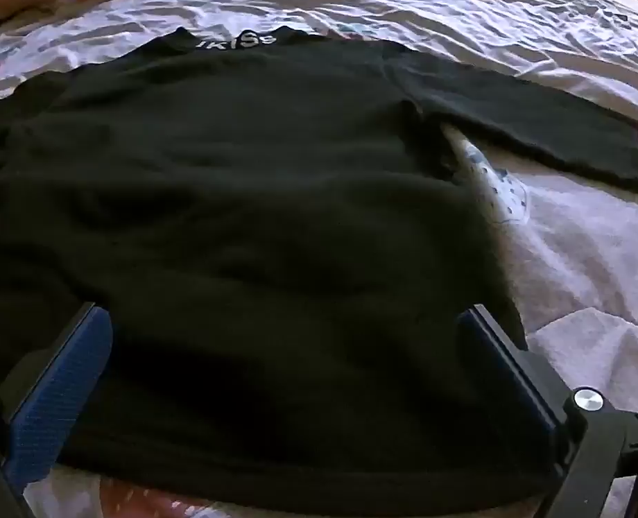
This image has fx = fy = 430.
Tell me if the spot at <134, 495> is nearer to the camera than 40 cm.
yep
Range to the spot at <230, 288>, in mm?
Maybe 223 mm.
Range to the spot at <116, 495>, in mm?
I'd say 157 mm.
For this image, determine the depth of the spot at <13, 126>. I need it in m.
Roughly 0.332 m from the viewpoint.
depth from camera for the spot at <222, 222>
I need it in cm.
Its depth is about 25.2 cm.
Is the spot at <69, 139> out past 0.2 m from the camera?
yep
